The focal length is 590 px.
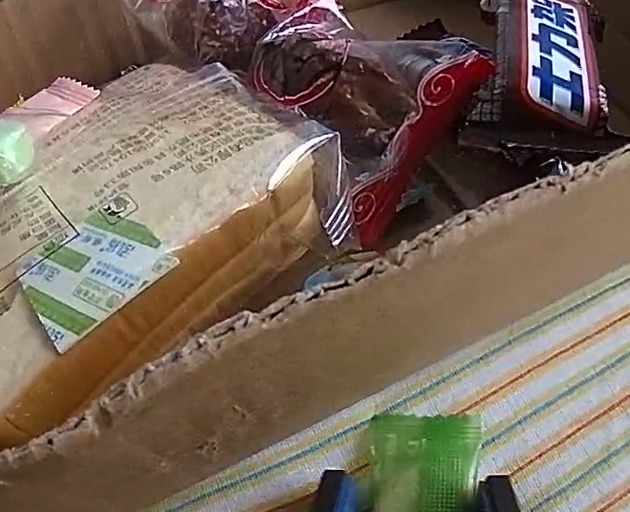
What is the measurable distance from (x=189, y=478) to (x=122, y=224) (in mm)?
54

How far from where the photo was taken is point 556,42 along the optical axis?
0.441ft

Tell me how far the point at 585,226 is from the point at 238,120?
78 millimetres

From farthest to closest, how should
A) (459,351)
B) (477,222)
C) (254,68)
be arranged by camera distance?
(254,68)
(459,351)
(477,222)

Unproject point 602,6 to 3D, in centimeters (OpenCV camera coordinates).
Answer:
(9.6, -9.3, 17.7)

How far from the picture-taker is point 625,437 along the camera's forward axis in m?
0.12

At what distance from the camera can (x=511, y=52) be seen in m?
0.13

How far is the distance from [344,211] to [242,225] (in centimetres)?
2.5

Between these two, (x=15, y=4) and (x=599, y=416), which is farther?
(x=15, y=4)

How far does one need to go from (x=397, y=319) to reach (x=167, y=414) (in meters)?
0.04

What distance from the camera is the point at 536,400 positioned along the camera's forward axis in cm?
12.5

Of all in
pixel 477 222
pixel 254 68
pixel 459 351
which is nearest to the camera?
pixel 477 222

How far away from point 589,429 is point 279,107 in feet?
0.34

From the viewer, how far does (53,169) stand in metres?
0.13

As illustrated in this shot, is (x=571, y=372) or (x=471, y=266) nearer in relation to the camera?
(x=471, y=266)

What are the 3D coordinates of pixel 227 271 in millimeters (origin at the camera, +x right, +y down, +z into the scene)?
(-19, 3, 124)

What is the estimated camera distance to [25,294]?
0.12 m

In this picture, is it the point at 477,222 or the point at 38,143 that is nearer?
the point at 477,222

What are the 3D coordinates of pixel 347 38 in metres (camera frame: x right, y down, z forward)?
(0.007, -0.062, 0.159)

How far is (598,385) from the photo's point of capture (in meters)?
0.12

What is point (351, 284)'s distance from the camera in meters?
0.07

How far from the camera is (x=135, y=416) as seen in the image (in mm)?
73

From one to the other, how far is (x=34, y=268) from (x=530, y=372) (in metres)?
0.12
